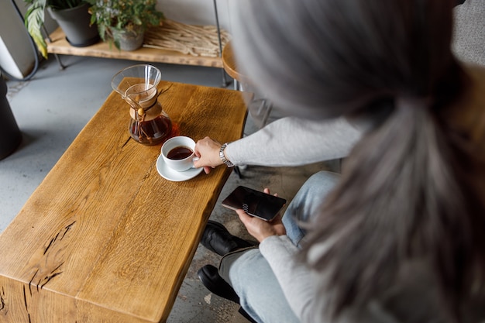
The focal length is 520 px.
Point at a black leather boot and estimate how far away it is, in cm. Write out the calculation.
Location: (221, 239)
Opposite edges: (204, 233), (254, 245)
Apparent span = √((254 − 204)² + (245 − 233)²) = 51 px
Real span ≈ 16.9 cm
Distance = focal length × real span / apparent span = 520 × 16.9 / 51 = 172.3 cm
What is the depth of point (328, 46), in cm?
83.7
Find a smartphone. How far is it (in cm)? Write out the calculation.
Location: (255, 203)
Opposite edges: (226, 197), (282, 207)
Apparent span = √((282 − 226)² + (207 − 197)²) = 57 px
Real span ≈ 15.1 cm
Distance = focal length × real span / apparent span = 520 × 15.1 / 57 = 137.8 cm
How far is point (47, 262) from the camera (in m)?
1.276
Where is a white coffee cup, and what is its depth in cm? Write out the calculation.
Location: (179, 153)
Opposite edges: (175, 137), (184, 170)
Apparent span = √((184 − 175)² + (170 − 137)²) = 34 px
Real span ≈ 9.4 cm
Distance = focal length × real span / apparent span = 520 × 9.4 / 34 = 143.8 cm
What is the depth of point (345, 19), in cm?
82.5
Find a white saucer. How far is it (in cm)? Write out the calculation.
Location: (175, 173)
Opposite edges: (156, 167), (195, 176)
Apparent span = √((195 − 156)² + (176 − 167)²) = 40 px
Real span ≈ 10.7 cm
Distance = focal length × real span / apparent span = 520 × 10.7 / 40 = 139.1 cm
